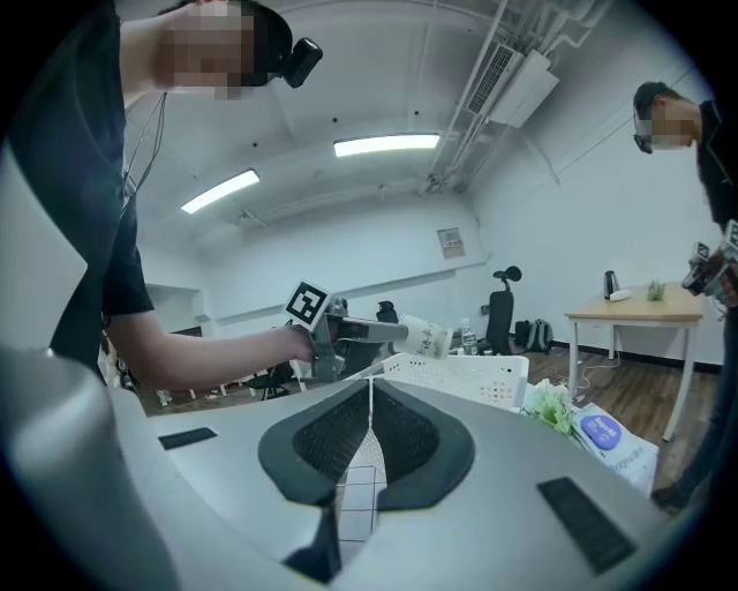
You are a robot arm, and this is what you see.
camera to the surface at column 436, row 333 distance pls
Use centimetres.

26.3 centimetres

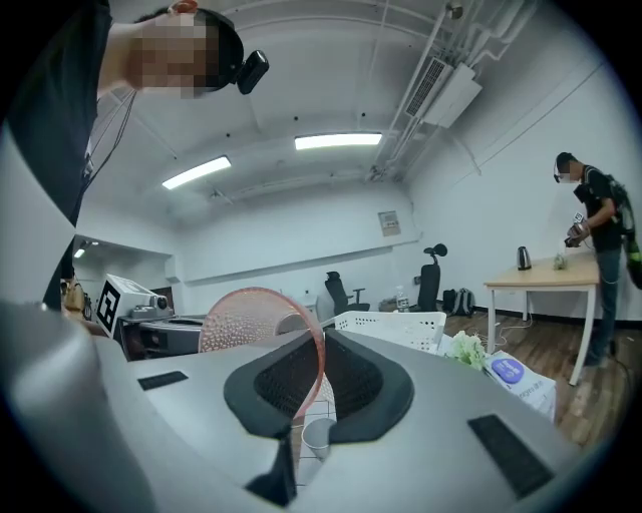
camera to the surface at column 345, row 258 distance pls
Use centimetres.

310.4 centimetres

